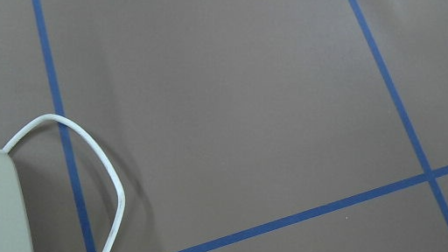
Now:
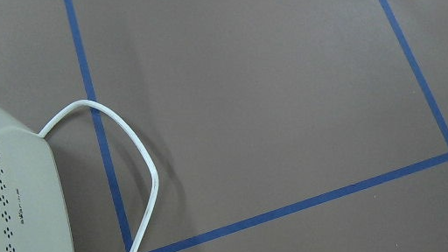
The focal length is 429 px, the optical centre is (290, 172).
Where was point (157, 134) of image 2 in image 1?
[126, 150]
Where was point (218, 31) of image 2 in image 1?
[192, 46]
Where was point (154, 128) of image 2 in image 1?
[123, 144]
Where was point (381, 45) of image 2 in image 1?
[357, 62]
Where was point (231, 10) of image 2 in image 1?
[206, 24]
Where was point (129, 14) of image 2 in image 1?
[101, 25]
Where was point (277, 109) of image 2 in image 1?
[250, 127]
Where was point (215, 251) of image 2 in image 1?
out of view
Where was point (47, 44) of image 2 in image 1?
[15, 54]
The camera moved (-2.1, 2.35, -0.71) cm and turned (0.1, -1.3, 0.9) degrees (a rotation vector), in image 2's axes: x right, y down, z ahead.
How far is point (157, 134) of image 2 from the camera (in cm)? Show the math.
In image 1: (126, 150)
Lens distortion: small
With the camera's turn undone = (126, 150) rotated by (-0.1, 1.3, -0.9) degrees = (137, 153)
Shift in x = 137 − 157 = -20 px
Pixels from centre = 137 − 290 = -153 px
Depth = (focal length × move right − pixels from centre × move ahead) ÷ shift = (429 × (-2.1) − (-153) × (-0.71)) ÷ (-20) = (-900.9 − 108.63) ÷ (-20) = -1009.53 ÷ (-20) = 50.5 cm
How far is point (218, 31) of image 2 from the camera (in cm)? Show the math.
In image 1: (192, 46)
Lens distortion: small
With the camera's turn undone = (192, 46) rotated by (-0.1, 1.3, -0.9) degrees = (200, 49)
Shift in x = 200 − 218 = -18 px
Pixels from centre = 200 − 290 = -90 px
Depth = (focal length × move right − pixels from centre × move ahead) ÷ shift = (429 × (-2.1) − (-90) × (-0.71)) ÷ (-18) = (-900.9 − 63.9) ÷ (-18) = -964.8 ÷ (-18) = 53.6 cm
